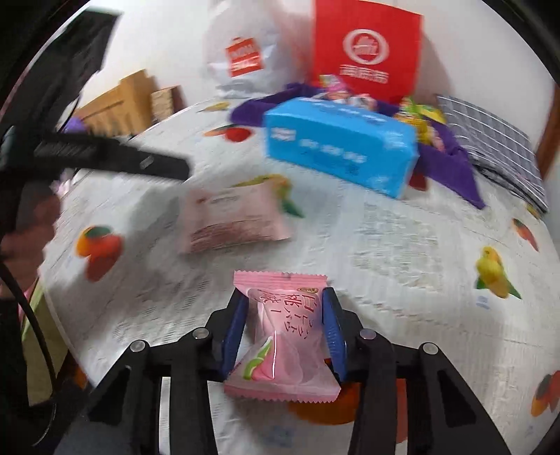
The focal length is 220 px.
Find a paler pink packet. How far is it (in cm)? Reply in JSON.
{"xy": [235, 217], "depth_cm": 15.2}
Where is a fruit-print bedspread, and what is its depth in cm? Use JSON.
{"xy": [403, 245], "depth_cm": 15.7}
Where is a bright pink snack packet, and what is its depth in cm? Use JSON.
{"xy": [284, 336], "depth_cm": 8.8}
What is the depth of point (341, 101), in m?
0.256
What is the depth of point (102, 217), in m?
0.180
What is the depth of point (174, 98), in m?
0.648
